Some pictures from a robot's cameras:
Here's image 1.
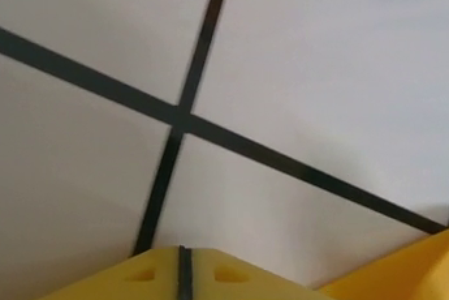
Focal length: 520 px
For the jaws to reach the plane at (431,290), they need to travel 5.8 centimeters right, 2.5 centimeters down and 1.8 centimeters forward.
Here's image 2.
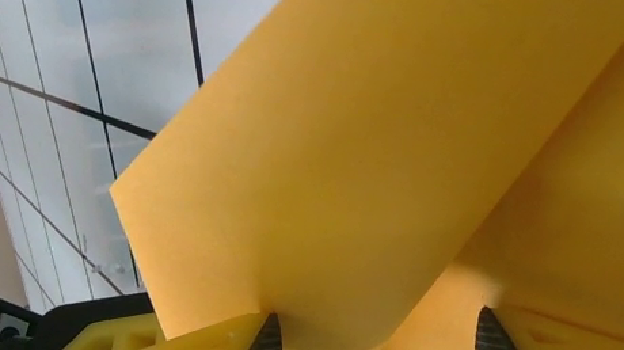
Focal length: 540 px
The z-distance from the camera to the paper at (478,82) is 7.3 centimeters.
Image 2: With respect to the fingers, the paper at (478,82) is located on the right.
